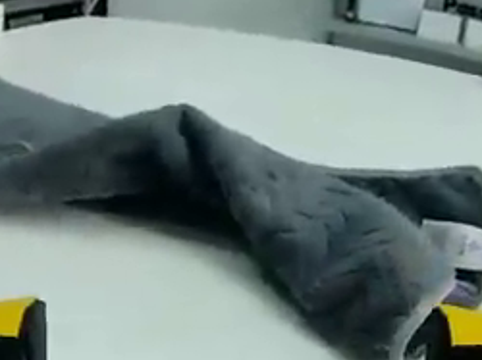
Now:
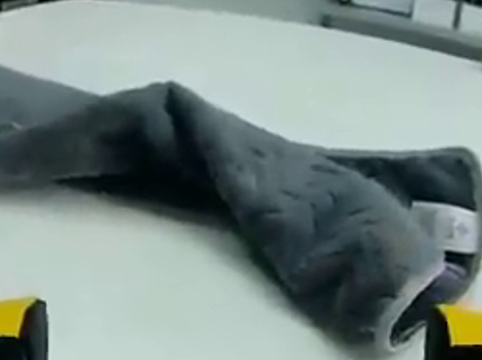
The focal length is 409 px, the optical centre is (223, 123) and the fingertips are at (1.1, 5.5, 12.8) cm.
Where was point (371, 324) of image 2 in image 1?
[386, 342]
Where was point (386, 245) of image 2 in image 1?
[399, 263]
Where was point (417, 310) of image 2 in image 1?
[427, 325]
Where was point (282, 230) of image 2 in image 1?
[296, 250]
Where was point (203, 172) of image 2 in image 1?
[215, 192]
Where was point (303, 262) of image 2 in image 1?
[317, 281]
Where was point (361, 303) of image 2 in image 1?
[374, 321]
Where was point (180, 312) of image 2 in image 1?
[191, 331]
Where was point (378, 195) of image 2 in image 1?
[390, 215]
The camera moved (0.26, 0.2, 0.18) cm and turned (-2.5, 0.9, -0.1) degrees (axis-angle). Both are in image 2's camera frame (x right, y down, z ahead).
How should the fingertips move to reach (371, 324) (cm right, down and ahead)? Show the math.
In image 1: (386, 342)
Lens distortion: too large to triangulate
Depth ~ 16.9 cm
Right of the camera ~ 7.1 cm
Down from the camera ~ 9.6 cm
Offset = (right, down, depth) - fingertips = (7.1, 9.6, 16.9) - (1.1, 5.5, 12.8) = (6.0, 4.1, 4.1) cm
Between the fingers? no
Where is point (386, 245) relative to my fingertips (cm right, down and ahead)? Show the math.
In image 1: (399, 263)
Lens distortion: too large to triangulate
Depth ~ 18.0 cm
Right of the camera ~ 7.9 cm
Down from the camera ~ 5.9 cm
Offset = (right, down, depth) - fingertips = (7.9, 5.9, 18.0) - (1.1, 5.5, 12.8) = (6.8, 0.4, 5.2) cm
Between the fingers? no
